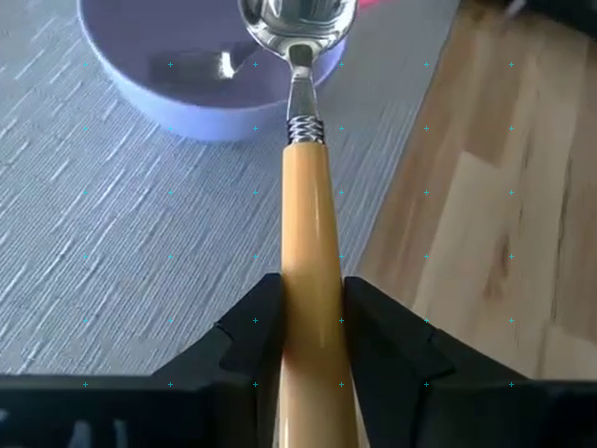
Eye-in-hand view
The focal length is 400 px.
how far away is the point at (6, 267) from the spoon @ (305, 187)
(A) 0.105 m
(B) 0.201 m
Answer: B
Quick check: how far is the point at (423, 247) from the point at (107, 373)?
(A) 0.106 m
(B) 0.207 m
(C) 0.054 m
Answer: B
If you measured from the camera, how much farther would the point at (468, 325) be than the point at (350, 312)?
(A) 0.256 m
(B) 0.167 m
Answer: B
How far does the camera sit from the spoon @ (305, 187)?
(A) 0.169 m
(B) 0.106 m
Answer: B
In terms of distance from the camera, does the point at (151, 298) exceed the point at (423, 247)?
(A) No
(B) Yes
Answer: A
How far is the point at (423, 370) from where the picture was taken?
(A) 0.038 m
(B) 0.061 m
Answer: B
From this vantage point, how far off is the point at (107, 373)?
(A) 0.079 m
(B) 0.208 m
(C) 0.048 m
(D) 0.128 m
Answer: B
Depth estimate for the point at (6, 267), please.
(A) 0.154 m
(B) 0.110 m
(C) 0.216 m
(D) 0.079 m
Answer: C
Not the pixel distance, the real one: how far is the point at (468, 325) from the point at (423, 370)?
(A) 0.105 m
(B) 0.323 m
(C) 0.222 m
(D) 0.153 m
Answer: C
